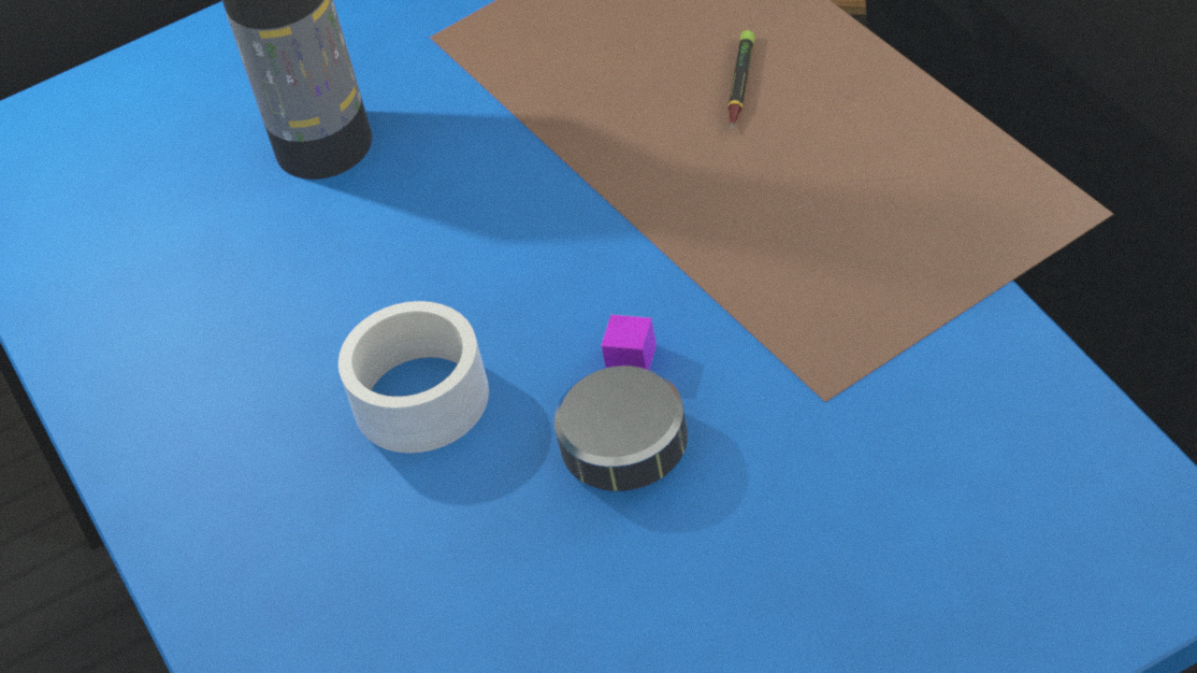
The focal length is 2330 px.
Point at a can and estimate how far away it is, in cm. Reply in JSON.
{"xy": [621, 428], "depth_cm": 150.6}
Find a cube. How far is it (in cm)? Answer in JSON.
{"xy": [628, 341], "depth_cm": 156.3}
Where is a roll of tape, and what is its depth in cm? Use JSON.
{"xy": [402, 344], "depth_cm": 160.6}
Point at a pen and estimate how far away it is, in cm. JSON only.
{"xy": [741, 76], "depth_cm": 174.8}
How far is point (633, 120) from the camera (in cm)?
174.8
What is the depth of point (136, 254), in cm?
172.9
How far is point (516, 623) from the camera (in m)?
1.458
